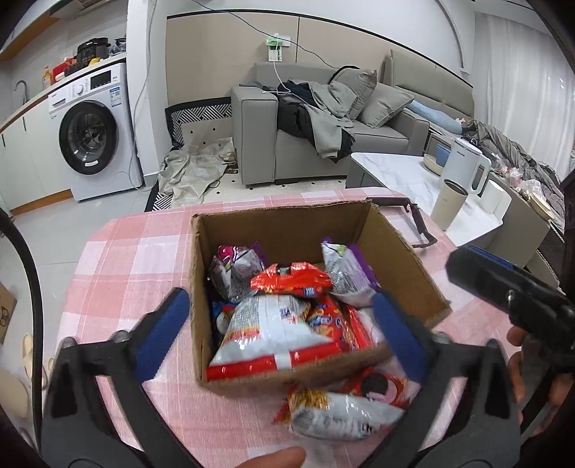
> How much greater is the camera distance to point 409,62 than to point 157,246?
138 centimeters
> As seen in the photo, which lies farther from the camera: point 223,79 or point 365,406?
Point 223,79
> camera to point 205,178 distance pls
168 centimeters
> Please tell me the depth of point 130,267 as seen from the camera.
34 centimeters
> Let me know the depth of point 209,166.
184 centimeters
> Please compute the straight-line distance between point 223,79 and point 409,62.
216 centimeters
